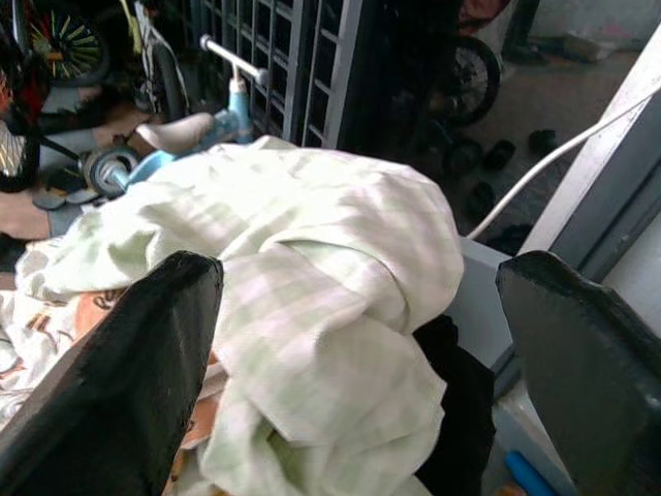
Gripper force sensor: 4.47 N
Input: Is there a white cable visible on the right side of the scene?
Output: Yes, a white cable runs across the right side.
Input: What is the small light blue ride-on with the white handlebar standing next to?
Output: A dark metal grille
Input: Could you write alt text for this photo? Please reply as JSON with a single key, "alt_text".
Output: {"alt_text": "A pale green and white checked cloth heaped between two dark gripper fingers, with bikes and a metal grille in the background."}
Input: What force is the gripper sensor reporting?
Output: 4.47 N
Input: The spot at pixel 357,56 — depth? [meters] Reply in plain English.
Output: The camera depth at the spot at pixel 357,56 is 0.989m.
